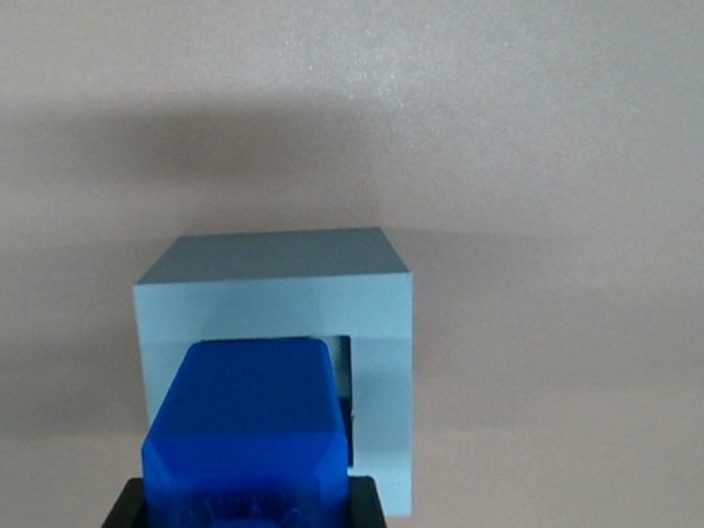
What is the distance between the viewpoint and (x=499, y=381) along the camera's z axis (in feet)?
0.989

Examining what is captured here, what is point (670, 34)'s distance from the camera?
27.2 cm

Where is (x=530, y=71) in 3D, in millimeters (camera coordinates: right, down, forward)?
(74, -81, 270)

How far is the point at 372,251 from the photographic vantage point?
0.234 meters

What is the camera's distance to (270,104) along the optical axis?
0.263 m

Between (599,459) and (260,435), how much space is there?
9.04 inches

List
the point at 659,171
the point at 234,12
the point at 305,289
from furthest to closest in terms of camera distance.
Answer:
1. the point at 659,171
2. the point at 234,12
3. the point at 305,289

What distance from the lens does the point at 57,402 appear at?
28.6 cm

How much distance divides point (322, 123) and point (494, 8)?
0.084 metres

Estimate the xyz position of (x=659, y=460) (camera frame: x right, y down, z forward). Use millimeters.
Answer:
(152, 98, 319)

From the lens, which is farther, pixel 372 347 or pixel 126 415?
pixel 126 415

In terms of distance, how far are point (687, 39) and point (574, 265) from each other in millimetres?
104

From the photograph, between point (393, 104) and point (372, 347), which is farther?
point (393, 104)

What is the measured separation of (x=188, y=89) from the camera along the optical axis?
0.850 feet

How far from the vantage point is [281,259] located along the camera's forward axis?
22.7 cm

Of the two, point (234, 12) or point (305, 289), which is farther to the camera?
point (234, 12)

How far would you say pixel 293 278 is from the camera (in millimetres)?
201

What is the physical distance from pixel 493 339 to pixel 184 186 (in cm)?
15.8

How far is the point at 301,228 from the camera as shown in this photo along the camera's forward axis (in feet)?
0.909

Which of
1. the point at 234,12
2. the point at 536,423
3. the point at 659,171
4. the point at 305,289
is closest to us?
the point at 305,289

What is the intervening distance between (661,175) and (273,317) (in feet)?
0.621

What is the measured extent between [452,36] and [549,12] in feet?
0.133

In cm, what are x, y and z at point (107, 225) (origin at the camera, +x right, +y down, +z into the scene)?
(-10.9, -1.7, 26.9)
